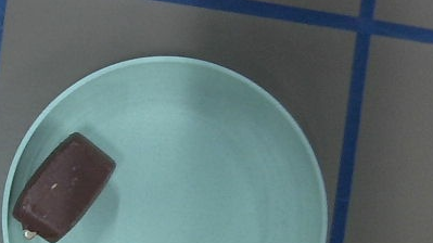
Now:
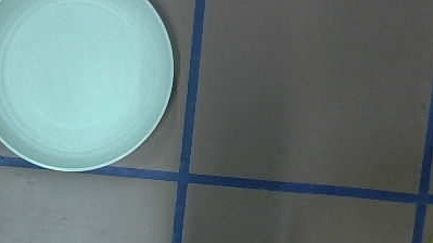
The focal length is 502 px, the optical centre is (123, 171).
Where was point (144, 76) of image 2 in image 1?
[269, 225]
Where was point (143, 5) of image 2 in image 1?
[282, 124]
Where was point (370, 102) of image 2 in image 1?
out of view
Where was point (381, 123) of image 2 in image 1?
out of view
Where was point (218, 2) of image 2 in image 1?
[379, 119]
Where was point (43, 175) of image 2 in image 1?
out of view
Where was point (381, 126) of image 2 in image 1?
out of view
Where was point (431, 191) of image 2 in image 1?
out of view
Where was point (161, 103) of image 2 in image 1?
out of view
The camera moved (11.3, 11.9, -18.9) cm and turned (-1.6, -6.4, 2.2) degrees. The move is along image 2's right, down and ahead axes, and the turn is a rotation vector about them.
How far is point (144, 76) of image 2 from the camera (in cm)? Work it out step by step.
Match in image 1: (269, 225)
Lens distortion: small
Without the rotation = (269, 225) rotated by (1.6, 6.4, -2.2) degrees = (333, 206)
Shift in x = 333 - 144 = 189 px
Pixels from centre = 333 - 123 = 210 px
Depth = (focal length × move right - pixels from centre × move ahead) / shift = (502 × 11.3 - 210 × (-18.9)) / 189 = (5672.6 - (-3969)) / 189 = 9641.6 / 189 = 51.0 cm
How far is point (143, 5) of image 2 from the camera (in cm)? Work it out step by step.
Match in image 1: (282, 124)
Lens distortion: small
Without the rotation = (282, 124) rotated by (1.6, 6.4, -2.2) degrees = (345, 100)
Shift in x = 345 - 143 = 202 px
Pixels from centre = 345 - 123 = 222 px
Depth = (focal length × move right - pixels from centre × move ahead) / shift = (502 × 11.3 - 222 × (-18.9)) / 202 = (5672.6 - (-4195.8)) / 202 = 9868.4 / 202 = 48.9 cm
